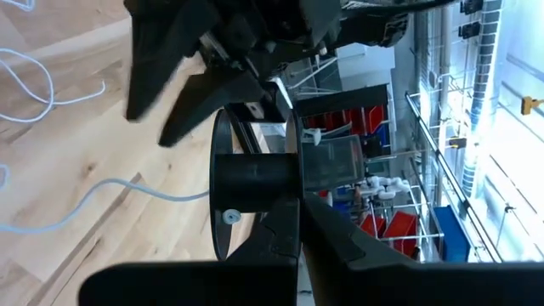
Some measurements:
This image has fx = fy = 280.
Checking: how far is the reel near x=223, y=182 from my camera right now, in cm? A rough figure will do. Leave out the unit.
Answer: 12
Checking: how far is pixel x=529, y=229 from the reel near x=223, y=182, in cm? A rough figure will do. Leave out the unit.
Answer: 475
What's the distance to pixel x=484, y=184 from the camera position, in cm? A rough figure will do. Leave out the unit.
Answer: 403
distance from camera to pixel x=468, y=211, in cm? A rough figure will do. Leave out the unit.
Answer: 392
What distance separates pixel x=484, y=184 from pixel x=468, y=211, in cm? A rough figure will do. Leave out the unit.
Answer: 50
